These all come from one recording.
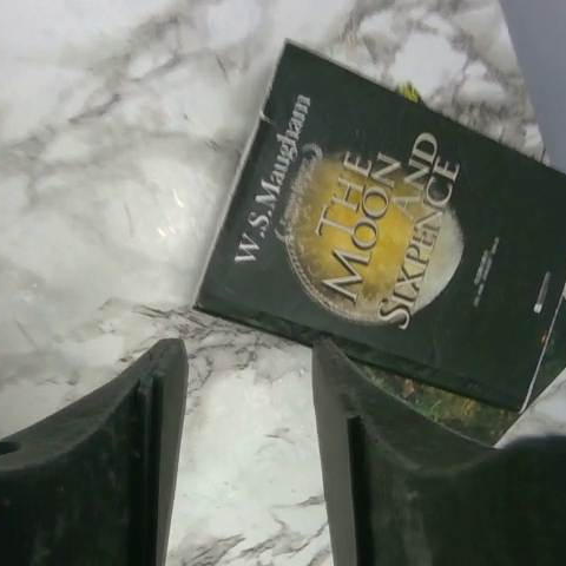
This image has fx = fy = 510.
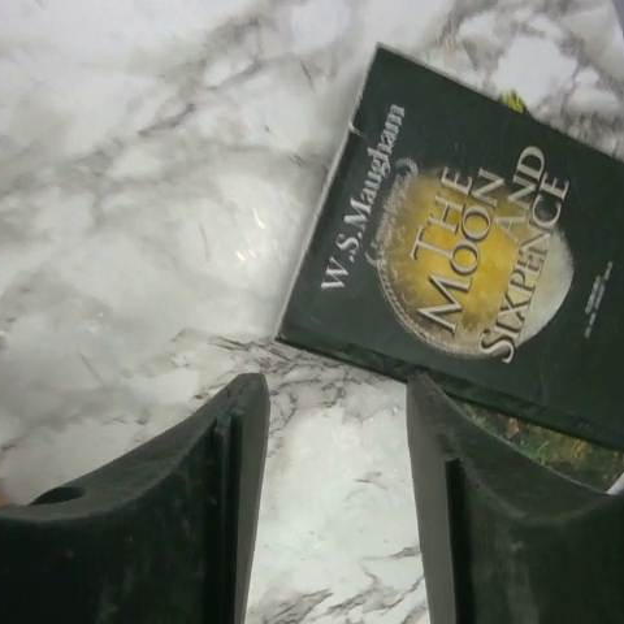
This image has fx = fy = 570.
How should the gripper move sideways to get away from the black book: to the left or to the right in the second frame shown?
left
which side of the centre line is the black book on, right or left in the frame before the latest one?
right
